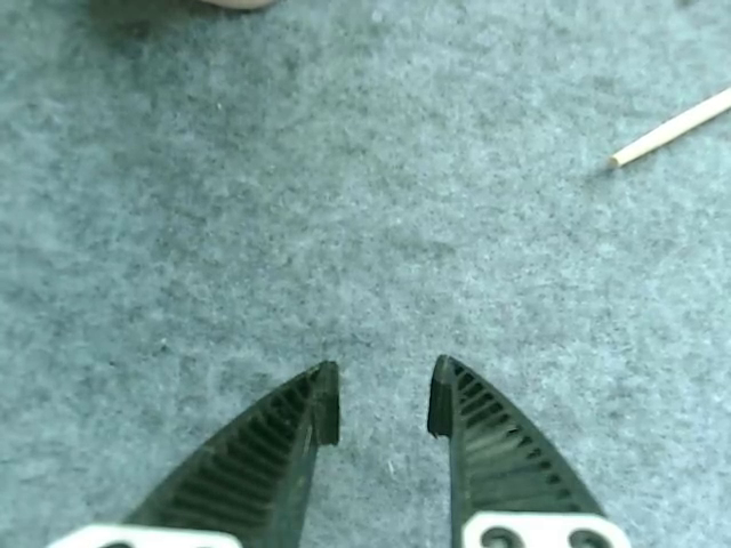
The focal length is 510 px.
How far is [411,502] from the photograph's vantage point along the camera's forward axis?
0.14 metres

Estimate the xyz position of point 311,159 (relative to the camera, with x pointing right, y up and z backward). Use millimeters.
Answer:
(-19, 33, -148)

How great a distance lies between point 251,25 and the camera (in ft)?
0.49

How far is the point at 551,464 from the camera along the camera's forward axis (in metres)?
0.09

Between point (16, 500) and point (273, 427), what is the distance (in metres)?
0.08

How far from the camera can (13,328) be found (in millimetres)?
131

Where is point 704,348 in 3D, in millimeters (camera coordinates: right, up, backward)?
(98, -22, -156)

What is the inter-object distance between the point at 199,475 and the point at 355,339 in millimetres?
62

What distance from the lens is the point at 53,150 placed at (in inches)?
5.45

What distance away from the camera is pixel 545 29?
0.16 m

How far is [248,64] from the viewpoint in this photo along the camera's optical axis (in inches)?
5.86

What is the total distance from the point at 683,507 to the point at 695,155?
0.351 ft

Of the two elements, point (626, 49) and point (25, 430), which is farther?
point (626, 49)

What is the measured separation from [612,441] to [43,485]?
0.15m

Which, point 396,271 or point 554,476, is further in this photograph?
point 396,271

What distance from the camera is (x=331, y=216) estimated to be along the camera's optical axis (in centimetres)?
14.6

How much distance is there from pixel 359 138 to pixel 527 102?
0.05 metres

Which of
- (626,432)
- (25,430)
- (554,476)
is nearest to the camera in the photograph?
(554,476)

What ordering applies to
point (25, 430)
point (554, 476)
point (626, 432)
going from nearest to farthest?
point (554, 476) < point (25, 430) < point (626, 432)

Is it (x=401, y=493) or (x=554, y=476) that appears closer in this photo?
(x=554, y=476)

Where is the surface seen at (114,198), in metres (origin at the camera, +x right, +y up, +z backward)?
(-0.071, 0.021, -0.139)

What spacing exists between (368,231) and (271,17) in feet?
0.23

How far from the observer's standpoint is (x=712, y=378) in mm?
155
